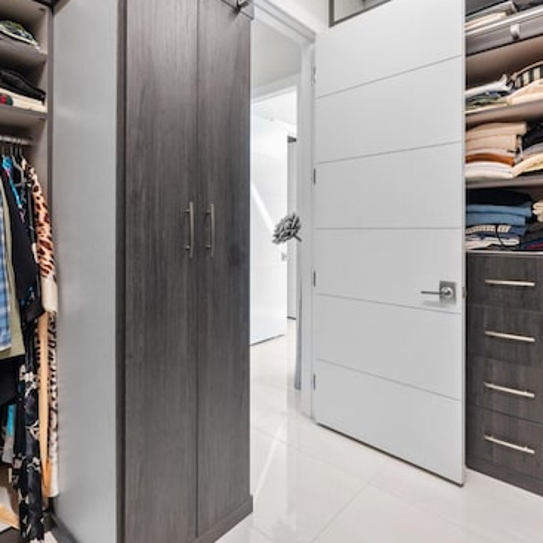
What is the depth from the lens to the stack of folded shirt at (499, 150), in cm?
204.5
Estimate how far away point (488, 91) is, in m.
2.05
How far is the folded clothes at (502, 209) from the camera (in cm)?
202.7
